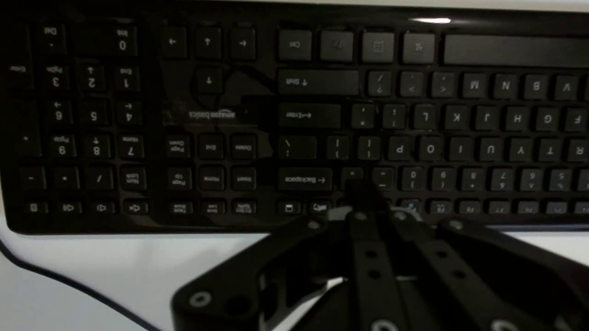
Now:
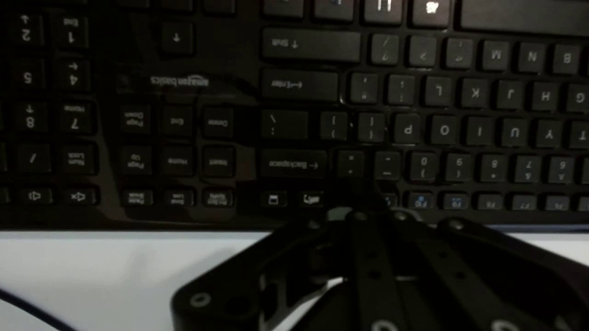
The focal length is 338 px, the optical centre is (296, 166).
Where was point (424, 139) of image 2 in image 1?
[413, 157]
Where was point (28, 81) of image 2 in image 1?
[94, 118]
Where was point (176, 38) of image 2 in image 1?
[208, 81]
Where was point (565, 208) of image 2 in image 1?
[534, 211]
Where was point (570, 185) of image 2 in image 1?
[539, 192]
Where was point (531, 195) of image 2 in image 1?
[505, 201]
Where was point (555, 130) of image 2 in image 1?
[526, 146]
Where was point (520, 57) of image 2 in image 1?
[495, 86]
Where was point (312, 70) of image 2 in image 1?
[319, 102]
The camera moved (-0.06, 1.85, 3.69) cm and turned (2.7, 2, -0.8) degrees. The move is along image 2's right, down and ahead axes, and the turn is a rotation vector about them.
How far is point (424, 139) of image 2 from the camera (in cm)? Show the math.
Match in image 1: (413, 157)
Lens distortion: small
Corrected for the turn = (413, 157) rotated by (-2.7, -2, 0.8) degrees = (400, 174)
Disparity in y = 174 − 139 = 35 px
Pixels from centre = 174 − 166 = 8 px
Depth = (focal length × move down − pixels from centre × move ahead) ÷ disparity = (338 × 1.85 − 8 × 3.69) ÷ 35 = (625.3 − 29.52) ÷ 35 = 595.78 ÷ 35 = 17.0 cm
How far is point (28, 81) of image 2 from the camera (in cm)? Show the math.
Match in image 1: (94, 118)
Lens distortion: small
Corrected for the turn = (94, 118) rotated by (-2.7, -2, 0.8) degrees = (79, 130)
Disparity in x = 79 − 28 = 51 px
Pixels from centre = 79 − 296 = -217 px
Depth = (focal length × move right − pixels from centre × move ahead) ÷ disparity = (338 × (-0.06) − (-217) × 3.69) ÷ 51 = (-20.28 − (-800.73)) ÷ 51 = 780.45 ÷ 51 = 15.3 cm
